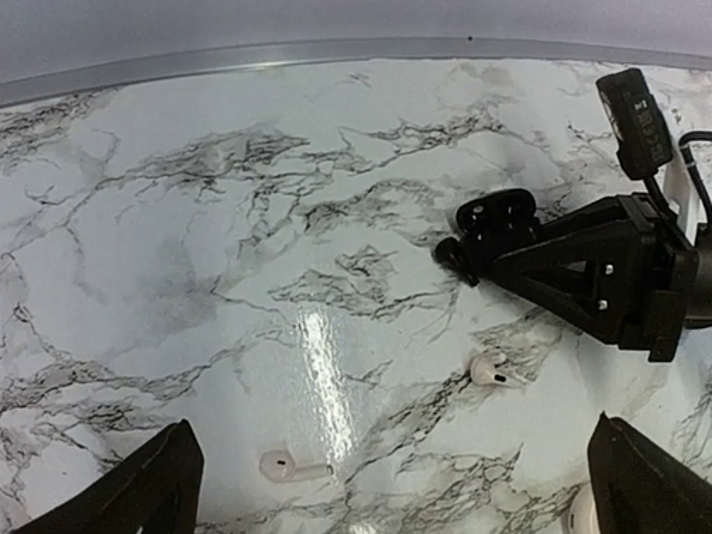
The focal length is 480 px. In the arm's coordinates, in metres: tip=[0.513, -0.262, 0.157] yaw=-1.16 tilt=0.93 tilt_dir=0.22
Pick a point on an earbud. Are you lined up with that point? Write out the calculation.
Earbud: at (277, 465)
Where the gripper would land if lowered vertically: (326, 444)
Gap right in the image ≈ -0.025 m
Gap up in the image ≈ -0.012 m
Image right, in the arm's axes = (cos(yaw), sin(yaw)) = (cos(-1.16), sin(-1.16)) = (0.399, -0.917)
Image up, in the arm's axes = (-sin(yaw), cos(yaw)) = (0.917, 0.399)
Move = gap right × image right + gap up × image up = -0.025 × (0.399, -0.917) + (-0.012) × (0.917, 0.399) = (-0.021, 0.018) m
New position = tip + move = (0.513, -0.262) + (-0.021, 0.018) = (0.492, -0.244) m
Distance to move = √((-0.021)² + 0.018²) = 0.028 m
Lined up (within 0.02 m)? 0.028 ≥ 0.02, so no
